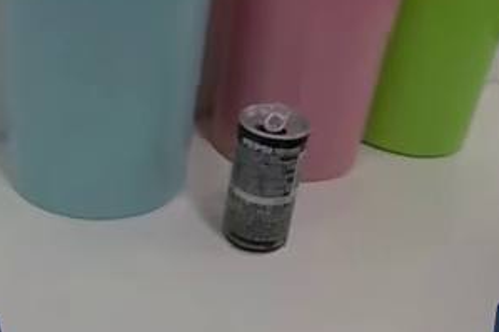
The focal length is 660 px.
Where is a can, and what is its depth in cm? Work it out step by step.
Position in the image: (266, 176)
Edges: (253, 252), (277, 104)
Apparent size = sqrt((277 - 253)^2 + (252 - 104)^2) = 150 px
Actual size: about 11.3 cm
Distance = focal length * actual size / apparent size = 660 * 11.3 / 150 = 49.7 cm
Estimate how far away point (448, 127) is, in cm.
67.4
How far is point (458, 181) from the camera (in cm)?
64.8
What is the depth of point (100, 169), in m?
0.489
